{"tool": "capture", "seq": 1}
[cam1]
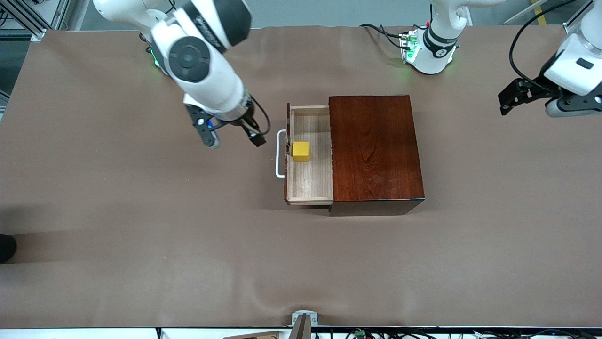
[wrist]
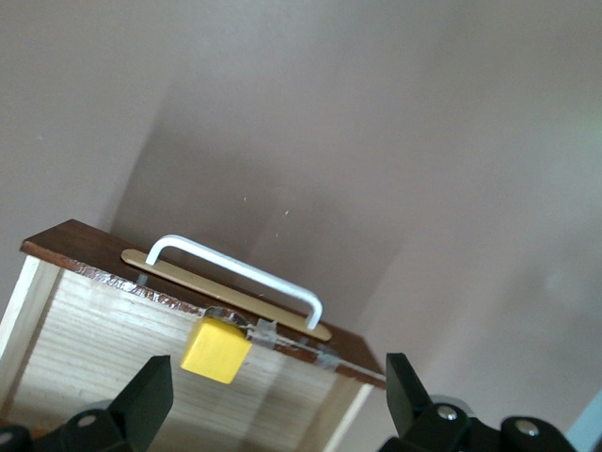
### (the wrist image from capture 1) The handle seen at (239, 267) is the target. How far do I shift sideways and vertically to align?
left: 0.044 meters, up: 0.006 meters

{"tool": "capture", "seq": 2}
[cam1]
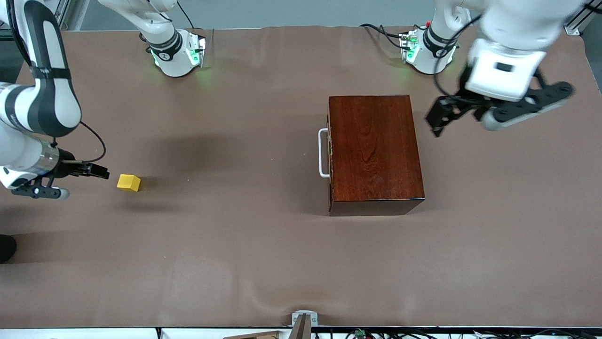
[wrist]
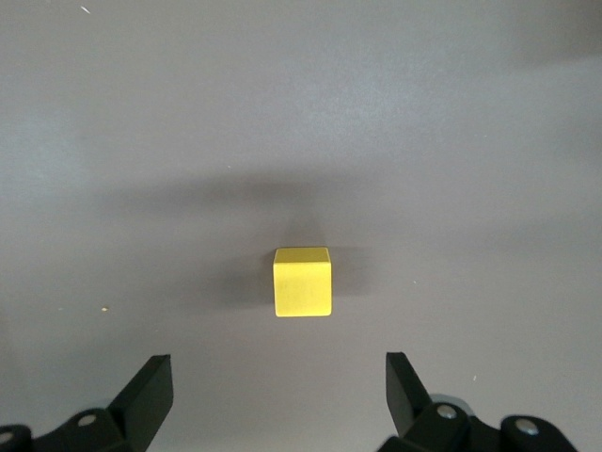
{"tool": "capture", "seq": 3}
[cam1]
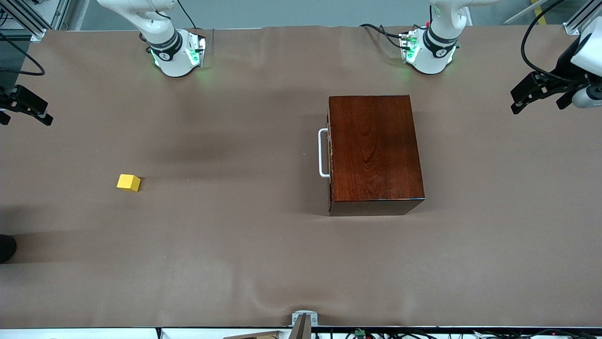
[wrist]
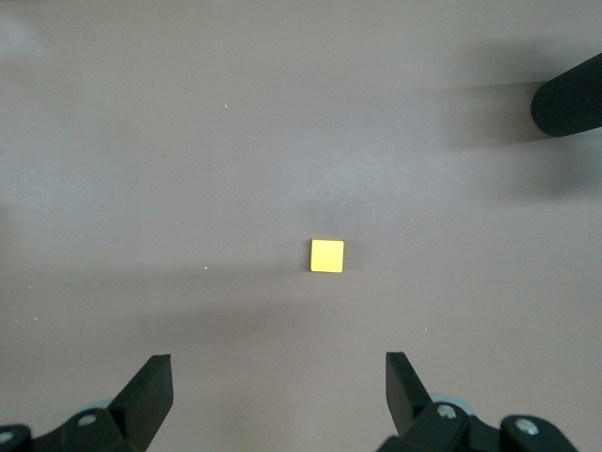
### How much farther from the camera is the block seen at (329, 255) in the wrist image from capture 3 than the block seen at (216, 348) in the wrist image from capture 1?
0.256 meters

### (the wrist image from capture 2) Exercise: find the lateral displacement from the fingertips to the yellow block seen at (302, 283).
right: 0.011 meters

